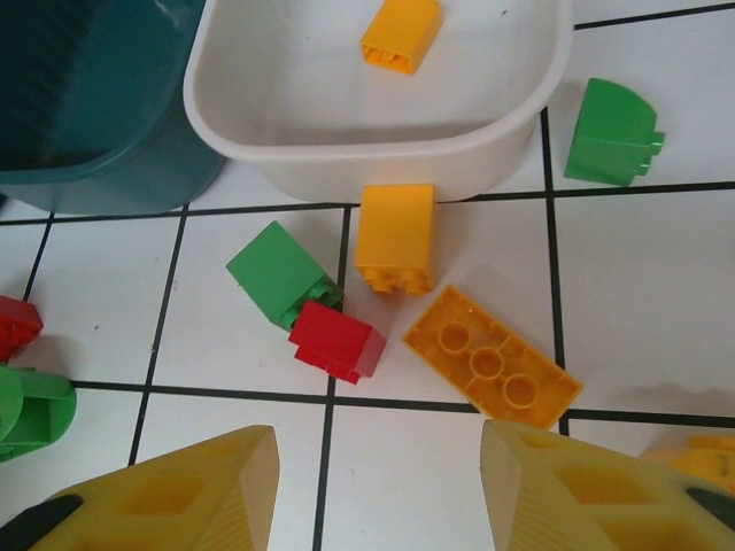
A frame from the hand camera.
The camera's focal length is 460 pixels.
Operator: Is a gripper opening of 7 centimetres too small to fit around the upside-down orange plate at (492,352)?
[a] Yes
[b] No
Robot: b
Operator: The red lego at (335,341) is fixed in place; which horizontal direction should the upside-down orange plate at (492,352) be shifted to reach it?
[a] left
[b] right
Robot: a
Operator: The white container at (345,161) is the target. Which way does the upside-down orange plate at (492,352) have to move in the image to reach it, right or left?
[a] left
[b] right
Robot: a
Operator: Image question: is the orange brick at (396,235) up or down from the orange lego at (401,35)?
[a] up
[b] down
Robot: b
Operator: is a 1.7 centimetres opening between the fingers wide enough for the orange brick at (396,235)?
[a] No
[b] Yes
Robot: a
